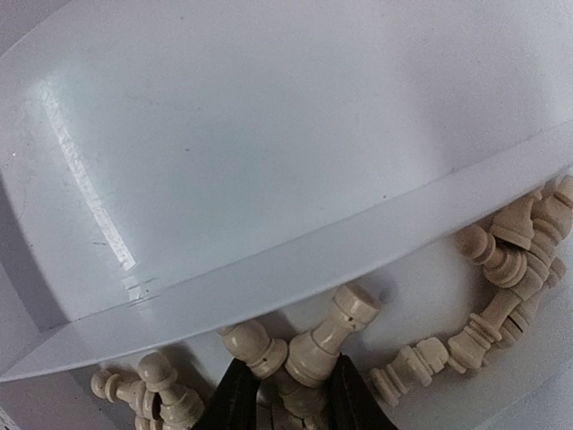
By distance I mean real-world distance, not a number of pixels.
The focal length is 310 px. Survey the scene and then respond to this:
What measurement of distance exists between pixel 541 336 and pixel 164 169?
0.512 ft

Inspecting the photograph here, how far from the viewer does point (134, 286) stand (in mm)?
84

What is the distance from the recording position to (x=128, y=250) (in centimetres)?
8.2

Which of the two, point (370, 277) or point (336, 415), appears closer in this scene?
point (336, 415)

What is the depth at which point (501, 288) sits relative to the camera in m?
0.087

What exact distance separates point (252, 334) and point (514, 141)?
0.107m

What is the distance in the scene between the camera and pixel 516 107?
8.2 cm

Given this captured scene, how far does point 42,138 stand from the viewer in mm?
71

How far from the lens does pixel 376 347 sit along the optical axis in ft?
0.313

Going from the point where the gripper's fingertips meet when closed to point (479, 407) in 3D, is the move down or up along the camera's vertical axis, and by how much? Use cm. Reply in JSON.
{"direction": "down", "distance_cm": 1.8}

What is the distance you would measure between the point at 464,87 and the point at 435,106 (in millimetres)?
14

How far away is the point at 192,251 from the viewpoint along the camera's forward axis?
3.28 inches

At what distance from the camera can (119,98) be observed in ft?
0.236

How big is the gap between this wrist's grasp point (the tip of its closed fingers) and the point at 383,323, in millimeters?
34

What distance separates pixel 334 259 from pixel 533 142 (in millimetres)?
84

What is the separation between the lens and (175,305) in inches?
2.84

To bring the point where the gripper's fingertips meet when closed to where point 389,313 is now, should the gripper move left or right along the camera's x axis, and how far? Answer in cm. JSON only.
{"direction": "right", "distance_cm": 3.2}

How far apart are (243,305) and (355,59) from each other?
69 millimetres

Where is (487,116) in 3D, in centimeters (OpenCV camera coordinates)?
(6.5, -3.2, 8.2)

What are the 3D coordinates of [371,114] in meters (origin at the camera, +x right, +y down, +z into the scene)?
(0.023, -0.027, 0.079)

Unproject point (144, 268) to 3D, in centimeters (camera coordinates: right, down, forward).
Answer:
(-4.3, 1.7, 8.3)

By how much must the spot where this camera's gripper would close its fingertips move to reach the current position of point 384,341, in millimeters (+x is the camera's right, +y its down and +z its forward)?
(32, -8, 2)

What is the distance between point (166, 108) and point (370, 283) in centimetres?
7.8
